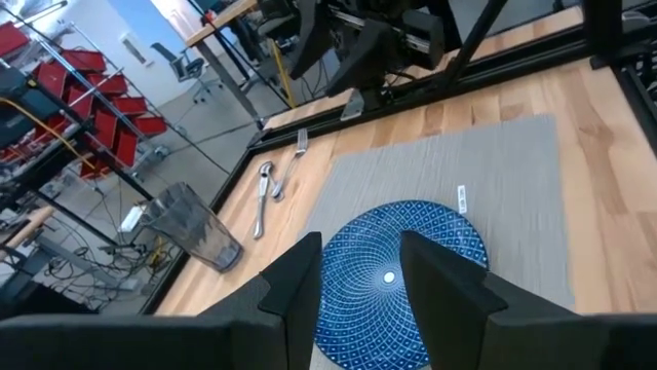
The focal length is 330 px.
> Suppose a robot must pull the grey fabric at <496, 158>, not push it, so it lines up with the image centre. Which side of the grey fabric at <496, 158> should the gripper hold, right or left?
left
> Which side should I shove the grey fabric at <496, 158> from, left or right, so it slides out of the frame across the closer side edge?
left
